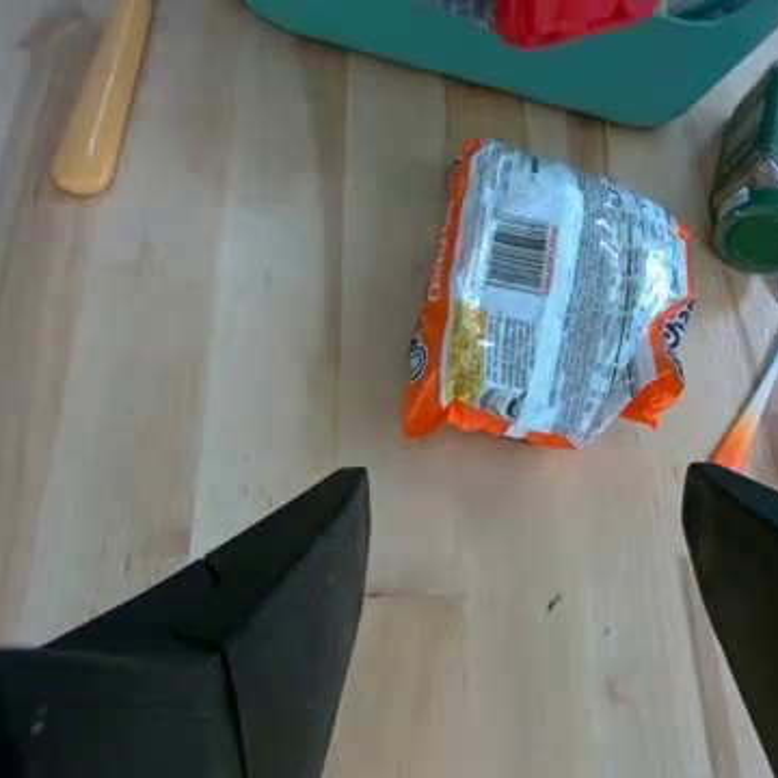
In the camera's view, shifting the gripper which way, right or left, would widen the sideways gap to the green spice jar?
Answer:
left
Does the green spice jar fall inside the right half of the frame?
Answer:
yes
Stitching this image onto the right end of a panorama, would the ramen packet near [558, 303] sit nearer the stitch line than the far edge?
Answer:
no
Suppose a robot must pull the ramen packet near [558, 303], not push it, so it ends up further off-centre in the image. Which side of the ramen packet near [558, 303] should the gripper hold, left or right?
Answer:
right
